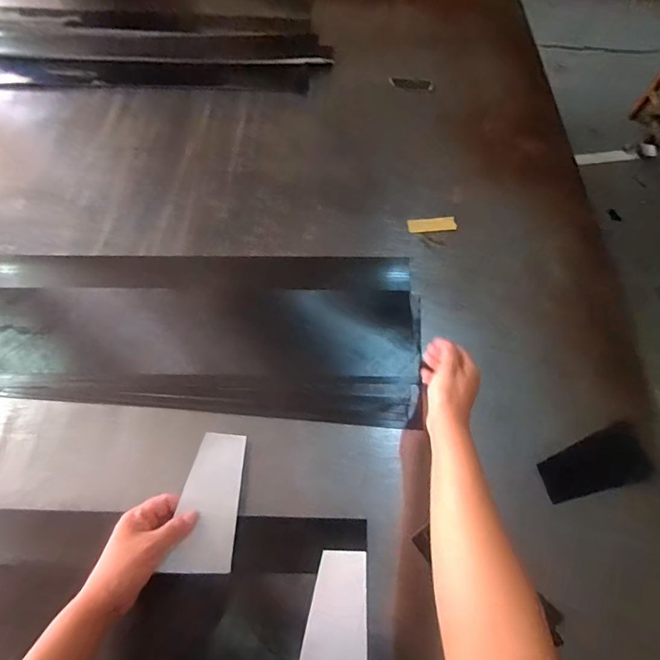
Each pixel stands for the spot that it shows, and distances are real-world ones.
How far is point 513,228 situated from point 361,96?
0.44m

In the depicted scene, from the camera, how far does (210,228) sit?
67.5 centimetres

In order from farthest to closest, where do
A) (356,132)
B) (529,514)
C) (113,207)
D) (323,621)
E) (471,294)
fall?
(356,132), (113,207), (471,294), (529,514), (323,621)

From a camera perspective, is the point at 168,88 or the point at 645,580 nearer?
the point at 645,580

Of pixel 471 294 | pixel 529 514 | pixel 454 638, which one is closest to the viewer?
pixel 454 638

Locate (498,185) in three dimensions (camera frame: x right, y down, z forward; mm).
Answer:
(296, -255, 699)

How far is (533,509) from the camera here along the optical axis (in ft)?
1.64

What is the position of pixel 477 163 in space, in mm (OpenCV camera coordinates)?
(274, -309, 738)

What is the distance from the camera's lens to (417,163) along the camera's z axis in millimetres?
767

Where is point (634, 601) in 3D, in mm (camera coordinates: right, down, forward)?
(345, 308, 451)

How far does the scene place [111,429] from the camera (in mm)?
524

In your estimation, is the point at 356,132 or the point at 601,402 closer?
the point at 601,402

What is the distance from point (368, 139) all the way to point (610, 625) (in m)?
0.84

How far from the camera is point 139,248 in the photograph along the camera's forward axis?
2.177 ft

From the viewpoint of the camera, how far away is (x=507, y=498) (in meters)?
0.51

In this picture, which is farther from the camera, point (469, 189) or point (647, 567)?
point (469, 189)

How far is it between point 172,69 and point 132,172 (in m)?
0.27

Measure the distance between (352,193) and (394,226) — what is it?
0.358ft

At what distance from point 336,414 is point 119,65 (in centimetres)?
87.0

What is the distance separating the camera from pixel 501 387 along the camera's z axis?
1.864ft

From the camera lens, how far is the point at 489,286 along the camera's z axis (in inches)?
24.79

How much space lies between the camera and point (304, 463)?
0.55 meters

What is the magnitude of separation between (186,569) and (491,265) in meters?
0.59
